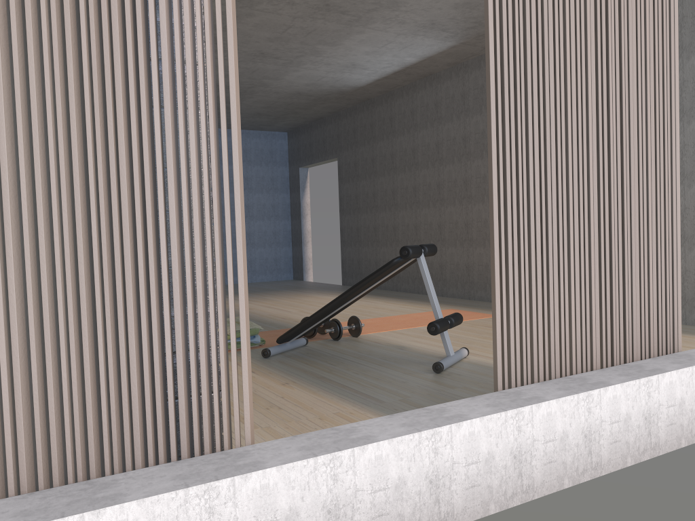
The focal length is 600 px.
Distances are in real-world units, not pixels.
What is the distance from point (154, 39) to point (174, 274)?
60 cm

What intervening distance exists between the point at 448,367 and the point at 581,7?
81.9 inches

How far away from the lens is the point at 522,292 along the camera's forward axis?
86.4 inches

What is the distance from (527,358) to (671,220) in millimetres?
1032

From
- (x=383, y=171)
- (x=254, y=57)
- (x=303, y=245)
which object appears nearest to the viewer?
(x=254, y=57)

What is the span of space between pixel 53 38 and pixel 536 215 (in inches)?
64.9

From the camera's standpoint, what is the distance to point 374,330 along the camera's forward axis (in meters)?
5.11

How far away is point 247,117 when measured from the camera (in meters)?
9.75

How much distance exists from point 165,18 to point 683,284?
4649 mm

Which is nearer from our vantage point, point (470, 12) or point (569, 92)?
point (569, 92)

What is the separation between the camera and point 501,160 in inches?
83.9

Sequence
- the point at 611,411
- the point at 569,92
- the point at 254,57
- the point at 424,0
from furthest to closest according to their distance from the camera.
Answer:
the point at 254,57 → the point at 424,0 → the point at 569,92 → the point at 611,411

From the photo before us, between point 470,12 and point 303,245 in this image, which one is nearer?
point 470,12

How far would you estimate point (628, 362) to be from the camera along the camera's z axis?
8.21ft

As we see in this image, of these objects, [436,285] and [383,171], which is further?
[383,171]

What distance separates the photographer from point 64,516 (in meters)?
1.26

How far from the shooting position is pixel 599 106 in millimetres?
2384

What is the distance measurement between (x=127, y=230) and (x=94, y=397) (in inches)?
16.5

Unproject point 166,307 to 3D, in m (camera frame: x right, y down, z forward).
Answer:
(-0.47, 0.12, 1.56)

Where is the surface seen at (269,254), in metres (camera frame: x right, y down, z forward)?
(-1.45, -0.11, 11.13)

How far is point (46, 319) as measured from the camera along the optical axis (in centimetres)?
142

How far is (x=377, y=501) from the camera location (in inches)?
64.9

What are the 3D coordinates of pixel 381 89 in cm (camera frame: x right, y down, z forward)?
(46, -232, 817)
